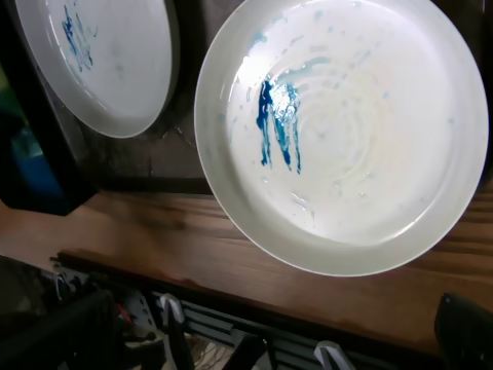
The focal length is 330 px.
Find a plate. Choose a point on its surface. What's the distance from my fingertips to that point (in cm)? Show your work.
Where the fingertips would meet: at (275, 306), depth ≈ 9.5 cm
Plate: at (342, 124), depth ≈ 21.1 cm
Ahead = object depth − fingertip depth = 21.1 − 9.5 = 11.6 cm
Right of the fingertips ≈ 4.2 cm
Down from the fingertips ≈ -7.2 cm
Distance = √(ahead² + right² + down²) = √(11.6² + 4.2² + (-7.2)²) = 14.3 cm
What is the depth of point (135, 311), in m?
0.436
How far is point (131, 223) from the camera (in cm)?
40.2
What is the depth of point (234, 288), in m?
0.354
